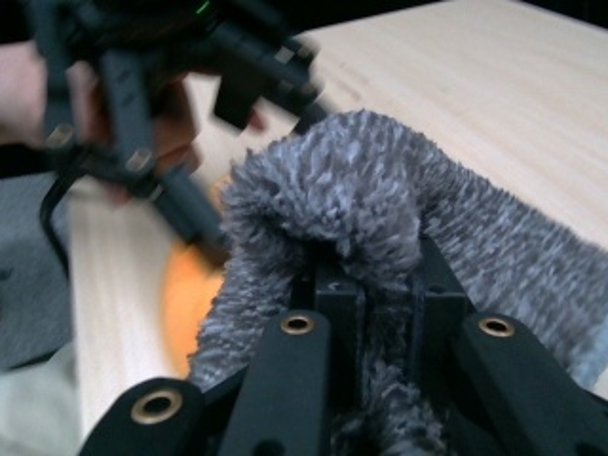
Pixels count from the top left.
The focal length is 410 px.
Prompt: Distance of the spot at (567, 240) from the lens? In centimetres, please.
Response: 11.0

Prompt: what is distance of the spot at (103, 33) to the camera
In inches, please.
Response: 5.7

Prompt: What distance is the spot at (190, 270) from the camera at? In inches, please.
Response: 4.9

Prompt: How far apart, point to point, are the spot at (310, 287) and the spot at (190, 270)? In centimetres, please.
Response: 5.2

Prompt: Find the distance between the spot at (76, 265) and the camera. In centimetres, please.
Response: 27.0

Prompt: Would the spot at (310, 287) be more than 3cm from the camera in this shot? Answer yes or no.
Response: Yes.

